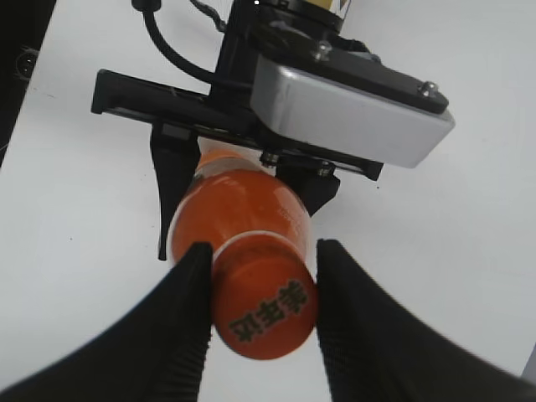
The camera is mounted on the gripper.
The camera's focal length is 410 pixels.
Operator: Need depth of the small round orange screw cap at 265,312 from the camera. I need it in cm. Just the number.
Robot: 10.3
